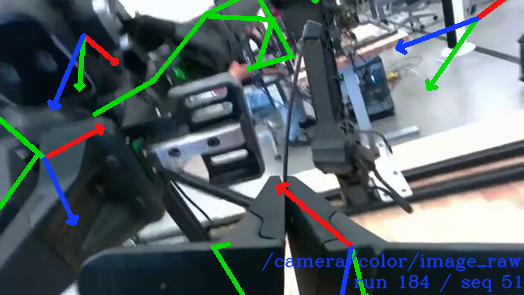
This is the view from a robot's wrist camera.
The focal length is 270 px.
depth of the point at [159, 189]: 13.7 centimeters
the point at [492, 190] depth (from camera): 41.6 centimeters
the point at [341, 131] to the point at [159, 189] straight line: 35.1 centimeters
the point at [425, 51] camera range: 325.5 centimeters
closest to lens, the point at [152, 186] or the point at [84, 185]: the point at [84, 185]
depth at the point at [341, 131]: 43.2 centimeters
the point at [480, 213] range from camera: 39.3 centimeters
